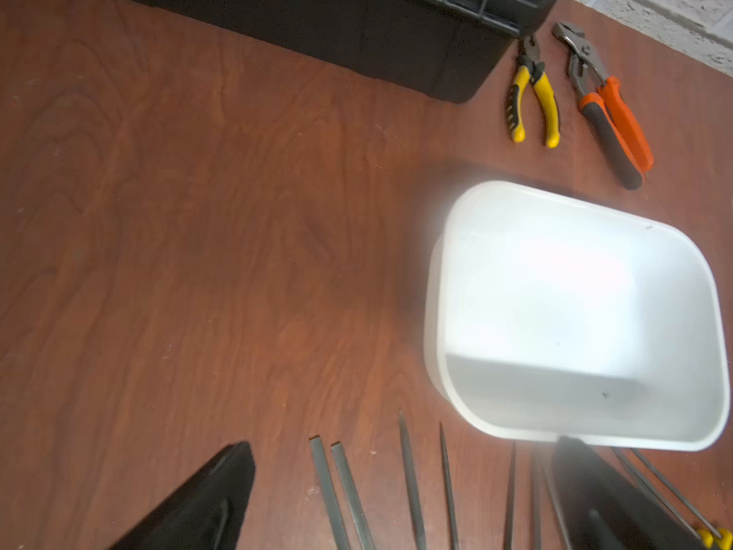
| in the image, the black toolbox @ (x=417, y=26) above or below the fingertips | above |
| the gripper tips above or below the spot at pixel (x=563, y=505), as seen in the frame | above |
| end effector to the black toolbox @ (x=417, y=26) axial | 23 centimeters |
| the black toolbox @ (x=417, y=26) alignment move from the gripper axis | right 1 centimeter / up 13 centimeters |
